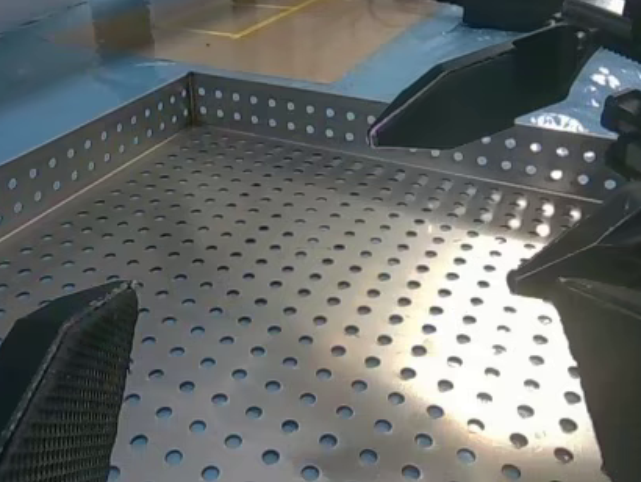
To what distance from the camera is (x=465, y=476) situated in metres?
0.203

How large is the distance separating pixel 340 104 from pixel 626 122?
9.27 inches

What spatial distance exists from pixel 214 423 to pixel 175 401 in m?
0.019

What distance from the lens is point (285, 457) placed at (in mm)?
207

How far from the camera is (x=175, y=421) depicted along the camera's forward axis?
0.714 ft

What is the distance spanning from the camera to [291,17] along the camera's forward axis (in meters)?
0.748

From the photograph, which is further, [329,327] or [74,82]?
[74,82]

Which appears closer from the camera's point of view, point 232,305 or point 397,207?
point 232,305

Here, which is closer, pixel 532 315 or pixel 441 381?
pixel 441 381

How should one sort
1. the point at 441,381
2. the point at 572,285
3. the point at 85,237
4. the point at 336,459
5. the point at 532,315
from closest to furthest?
the point at 572,285 < the point at 336,459 < the point at 441,381 < the point at 532,315 < the point at 85,237

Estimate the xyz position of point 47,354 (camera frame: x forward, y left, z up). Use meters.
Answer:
(0.071, 0.032, -0.014)

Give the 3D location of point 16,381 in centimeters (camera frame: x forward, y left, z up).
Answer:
(6.7, 3.4, -1.6)

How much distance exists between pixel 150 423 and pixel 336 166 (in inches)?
8.96

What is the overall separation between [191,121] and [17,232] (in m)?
0.174

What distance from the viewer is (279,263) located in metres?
0.305

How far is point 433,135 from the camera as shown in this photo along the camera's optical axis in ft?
0.649

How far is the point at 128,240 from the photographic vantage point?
12.58 inches

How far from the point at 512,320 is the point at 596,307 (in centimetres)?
18.4

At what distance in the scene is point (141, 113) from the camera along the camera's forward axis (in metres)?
0.402

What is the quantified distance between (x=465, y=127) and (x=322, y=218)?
0.153 meters

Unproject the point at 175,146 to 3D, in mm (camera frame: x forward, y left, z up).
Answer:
(424, 100, 66)

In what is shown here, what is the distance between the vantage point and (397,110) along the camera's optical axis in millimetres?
190

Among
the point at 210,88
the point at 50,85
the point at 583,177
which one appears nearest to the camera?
the point at 583,177
